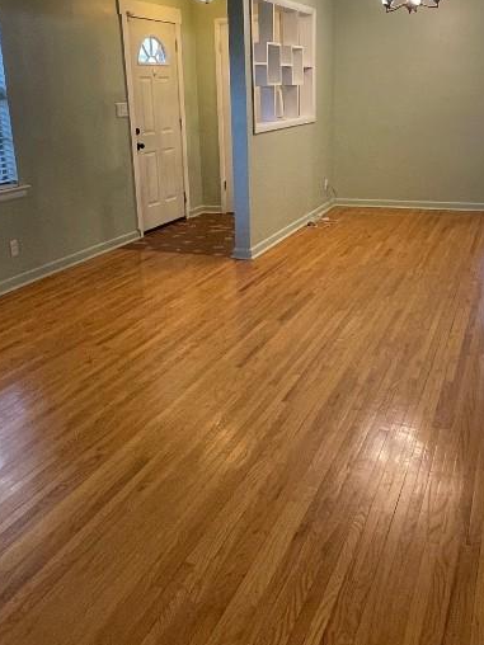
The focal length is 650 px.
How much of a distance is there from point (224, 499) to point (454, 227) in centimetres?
499

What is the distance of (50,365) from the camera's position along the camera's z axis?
3601 mm

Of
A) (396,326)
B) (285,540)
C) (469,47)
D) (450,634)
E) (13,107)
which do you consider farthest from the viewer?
(469,47)

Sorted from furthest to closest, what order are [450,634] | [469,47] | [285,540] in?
[469,47], [285,540], [450,634]

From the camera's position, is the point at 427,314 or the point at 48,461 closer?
the point at 48,461

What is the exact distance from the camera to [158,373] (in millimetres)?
3443

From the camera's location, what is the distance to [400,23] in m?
6.98

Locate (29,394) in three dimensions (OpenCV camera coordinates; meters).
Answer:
(-1.07, 0.36, 3.27)

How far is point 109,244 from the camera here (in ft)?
19.9

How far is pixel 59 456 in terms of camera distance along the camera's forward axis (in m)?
2.69

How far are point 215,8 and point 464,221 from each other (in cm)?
359

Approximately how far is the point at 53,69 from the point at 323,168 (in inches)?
134

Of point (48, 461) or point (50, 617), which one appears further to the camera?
point (48, 461)

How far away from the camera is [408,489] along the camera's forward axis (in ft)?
7.97

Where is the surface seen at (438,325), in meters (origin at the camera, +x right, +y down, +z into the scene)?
(1.19, 0.01, 3.97)

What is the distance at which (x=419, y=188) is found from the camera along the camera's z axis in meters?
7.47

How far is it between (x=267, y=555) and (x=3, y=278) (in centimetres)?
349

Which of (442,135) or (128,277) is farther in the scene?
(442,135)

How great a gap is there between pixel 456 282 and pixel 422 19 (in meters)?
3.67

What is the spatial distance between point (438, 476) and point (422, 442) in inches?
9.8

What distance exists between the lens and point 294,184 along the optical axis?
645 centimetres

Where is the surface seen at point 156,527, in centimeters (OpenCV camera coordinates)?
(-29, 69, 225)

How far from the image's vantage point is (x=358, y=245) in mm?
5981
